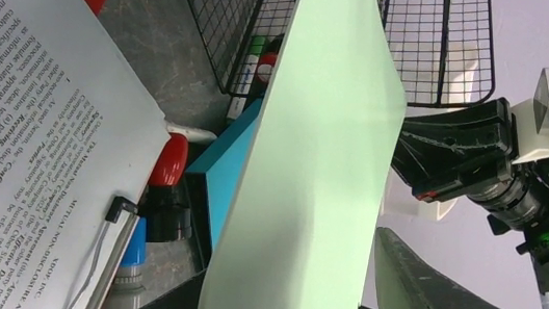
TCP to the printed page at pixel 23,136 along tool axis ... 5.2 cm
L/R of the pale green sheet at pixel 271,255 w.r.t. gripper ... left
sideways offset of the printed page at pixel 23,136 from fingertips ... 12.4 cm left
